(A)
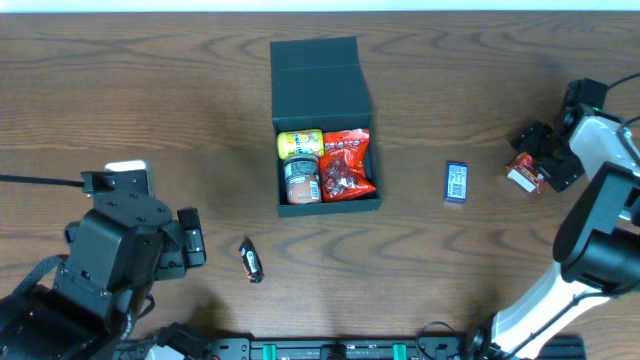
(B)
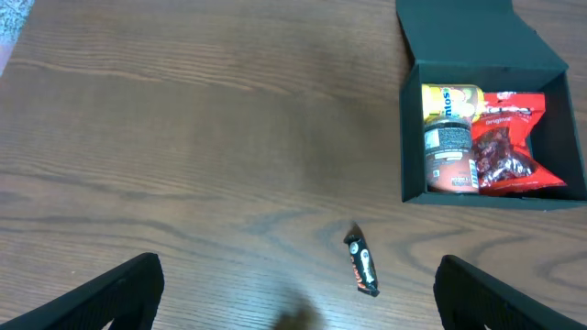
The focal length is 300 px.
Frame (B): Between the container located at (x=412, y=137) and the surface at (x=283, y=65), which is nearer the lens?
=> The container located at (x=412, y=137).
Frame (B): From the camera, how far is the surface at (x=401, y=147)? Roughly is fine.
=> 454 millimeters.
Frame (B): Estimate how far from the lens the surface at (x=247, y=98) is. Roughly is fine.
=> 486 millimeters.
